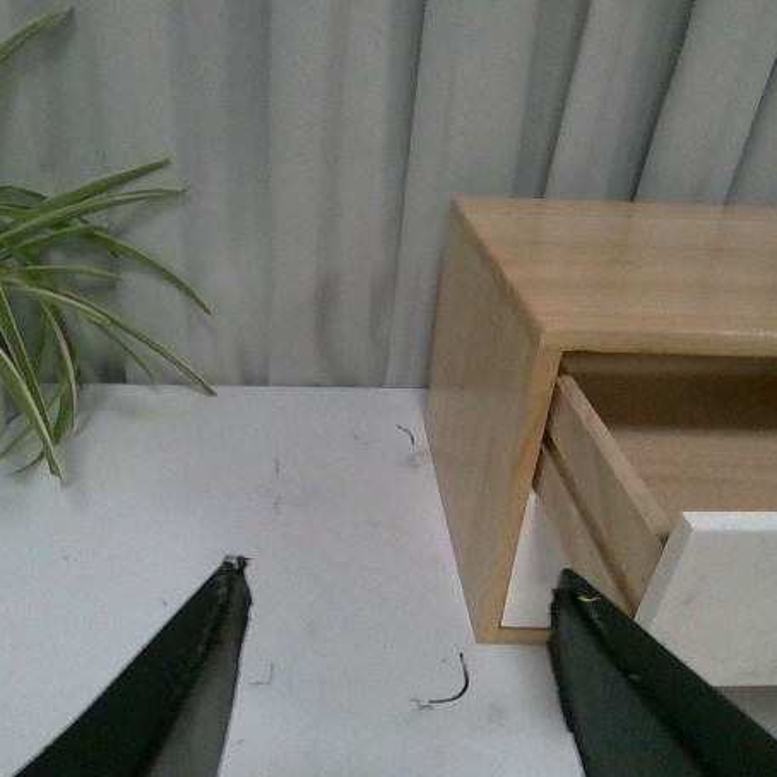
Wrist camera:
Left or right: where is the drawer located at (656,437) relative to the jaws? Right
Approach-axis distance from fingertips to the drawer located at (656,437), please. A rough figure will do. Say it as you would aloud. Twenty-six centimetres
